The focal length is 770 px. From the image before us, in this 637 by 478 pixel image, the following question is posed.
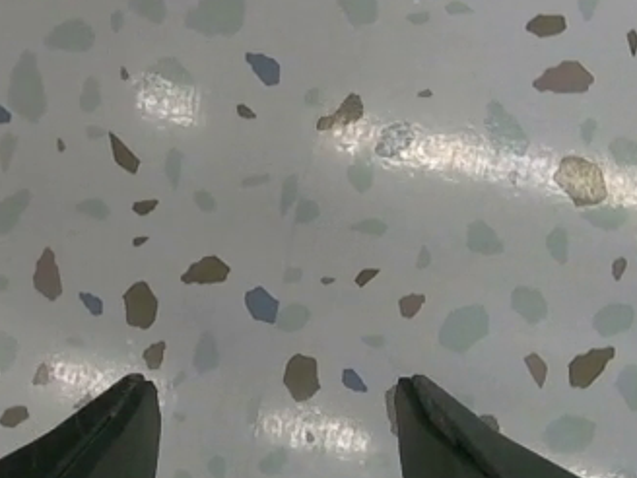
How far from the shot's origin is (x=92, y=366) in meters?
0.31

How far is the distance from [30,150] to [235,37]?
94 millimetres

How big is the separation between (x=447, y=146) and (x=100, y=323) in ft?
0.51

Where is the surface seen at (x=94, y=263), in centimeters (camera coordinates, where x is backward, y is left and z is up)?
(-30.7, 9.1, -1.0)

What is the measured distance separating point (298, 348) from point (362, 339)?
26 mm

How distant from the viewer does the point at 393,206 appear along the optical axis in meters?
0.30

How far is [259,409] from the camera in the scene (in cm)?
30.5

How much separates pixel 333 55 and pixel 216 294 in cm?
10.3

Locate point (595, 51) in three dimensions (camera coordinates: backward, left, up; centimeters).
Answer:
(-29.0, -10.1, 6.8)

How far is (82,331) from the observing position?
30.8cm

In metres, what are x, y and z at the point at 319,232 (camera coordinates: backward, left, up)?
(-0.300, 0.000, 0.002)

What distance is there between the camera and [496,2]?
0.29m

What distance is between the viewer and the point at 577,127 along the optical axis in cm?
29.2

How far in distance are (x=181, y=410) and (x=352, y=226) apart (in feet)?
0.34

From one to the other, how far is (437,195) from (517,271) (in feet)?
0.14

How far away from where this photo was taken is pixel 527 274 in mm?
295

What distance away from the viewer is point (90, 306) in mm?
308

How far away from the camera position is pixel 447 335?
0.30 meters
